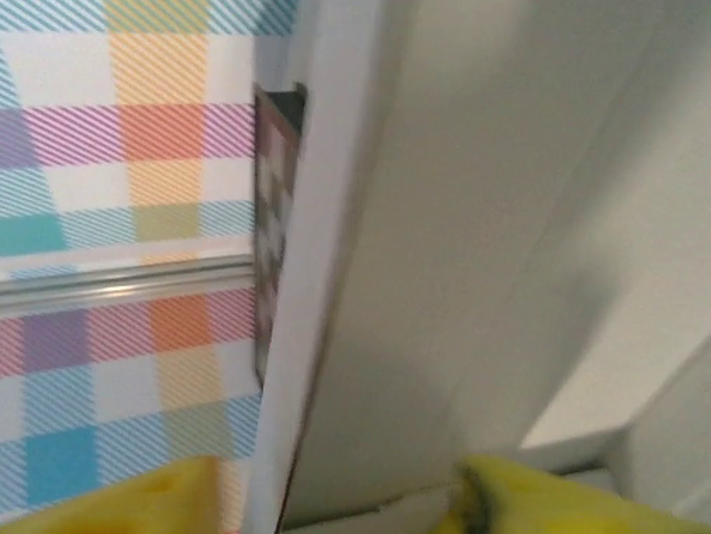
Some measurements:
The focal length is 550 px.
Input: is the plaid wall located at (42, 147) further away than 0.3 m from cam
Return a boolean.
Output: true
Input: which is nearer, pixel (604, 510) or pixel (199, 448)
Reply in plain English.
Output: Checking pixel (604, 510) against pixel (199, 448), the one with less depth is pixel (604, 510).
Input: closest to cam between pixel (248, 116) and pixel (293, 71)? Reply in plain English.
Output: Checking pixel (248, 116) against pixel (293, 71), the one with less depth is pixel (293, 71).
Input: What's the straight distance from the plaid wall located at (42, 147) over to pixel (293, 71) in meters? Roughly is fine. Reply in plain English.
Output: Between the plaid wall located at (42, 147) and pixel (293, 71), the distance is 0.28 m.
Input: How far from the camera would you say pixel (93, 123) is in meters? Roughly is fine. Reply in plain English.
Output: The range from the camera to pixel (93, 123) is 0.56 m.
